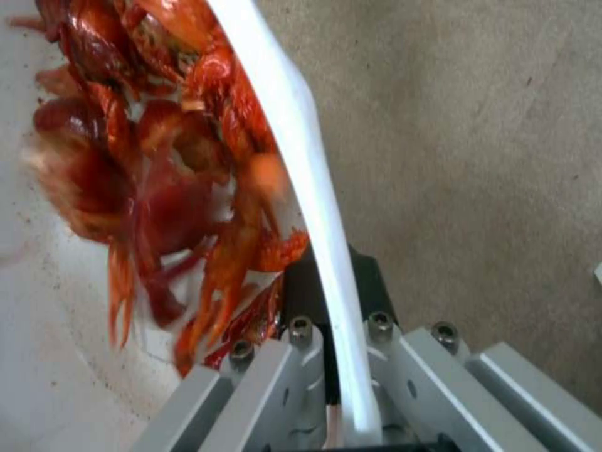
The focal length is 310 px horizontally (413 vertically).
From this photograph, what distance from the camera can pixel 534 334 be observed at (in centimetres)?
68.0

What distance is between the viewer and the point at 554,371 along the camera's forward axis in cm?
67.7

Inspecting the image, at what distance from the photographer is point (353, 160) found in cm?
76.0

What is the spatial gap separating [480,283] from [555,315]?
148 mm

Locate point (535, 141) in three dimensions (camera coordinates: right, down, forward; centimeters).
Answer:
(45.5, -13.0, 59.2)

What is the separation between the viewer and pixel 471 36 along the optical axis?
0.597m

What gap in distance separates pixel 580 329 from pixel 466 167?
0.342m

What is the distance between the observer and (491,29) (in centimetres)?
58.1

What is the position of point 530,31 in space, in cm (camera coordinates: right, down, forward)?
(41.9, -27.4, 55.8)

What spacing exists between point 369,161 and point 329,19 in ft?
0.861

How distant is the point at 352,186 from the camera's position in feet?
2.552

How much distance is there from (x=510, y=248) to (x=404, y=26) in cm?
42.3

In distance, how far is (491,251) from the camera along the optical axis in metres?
0.677

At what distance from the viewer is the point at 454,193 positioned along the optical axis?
26.71 inches

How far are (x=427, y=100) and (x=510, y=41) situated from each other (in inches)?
6.26

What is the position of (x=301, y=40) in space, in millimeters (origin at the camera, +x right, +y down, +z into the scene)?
(0, -345, 738)

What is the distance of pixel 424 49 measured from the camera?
2.090ft

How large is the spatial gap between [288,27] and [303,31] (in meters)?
0.040
